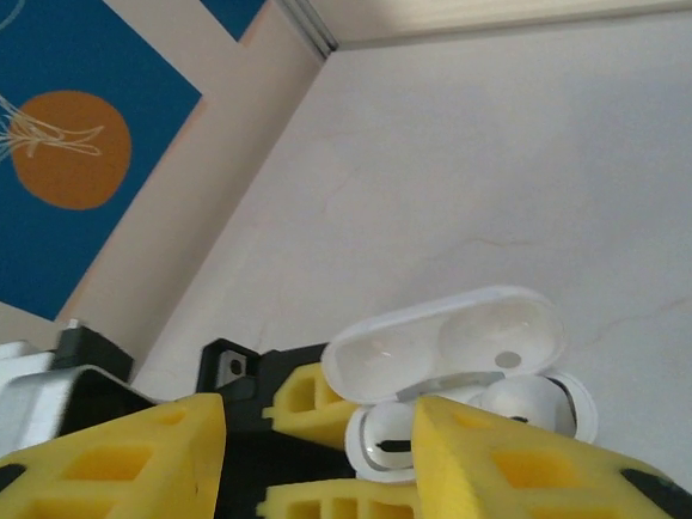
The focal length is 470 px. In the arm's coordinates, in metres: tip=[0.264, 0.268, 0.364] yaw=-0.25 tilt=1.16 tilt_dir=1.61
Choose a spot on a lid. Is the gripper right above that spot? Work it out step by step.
Lid: at (494, 329)
Spot straight below the gripper: (382, 444)
Error right in the image: about 0.032 m
Error up in the image: about 0.022 m
Image right, in the arm's axes = (cos(yaw), sin(yaw)) = (cos(-0.25), sin(-0.25)) = (0.969, -0.247)
Image up, in the arm's axes = (-sin(yaw), cos(yaw)) = (0.247, 0.969)
Move = error right * image right + error up * image up = 0.032 * (0.969, -0.247) + 0.022 * (0.247, 0.969) = (0.036, 0.013) m
Goal = tip + move = (0.264, 0.268) + (0.036, 0.013) = (0.300, 0.281) m
Distance to move = sqrt(0.036^2 + 0.013^2) = 0.038 m
Lined up (within 0.02 m)? 0.038 >= 0.02, so no
